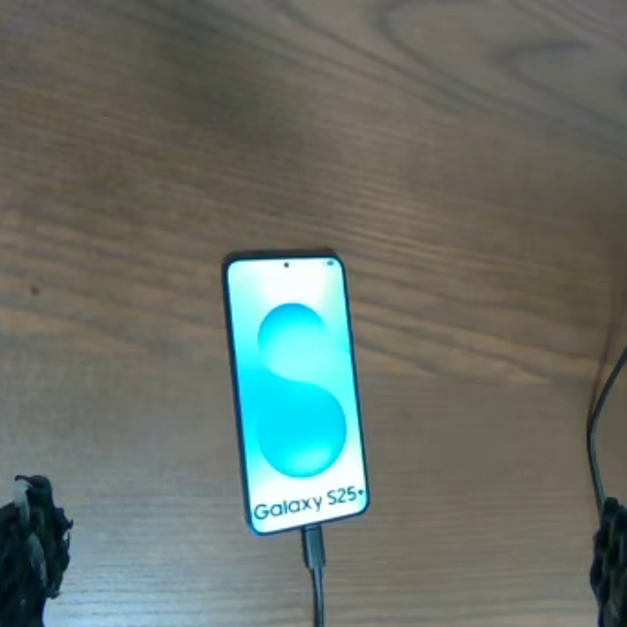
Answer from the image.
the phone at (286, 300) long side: 159 mm
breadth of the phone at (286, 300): 73 mm
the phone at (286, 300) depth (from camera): 347 mm
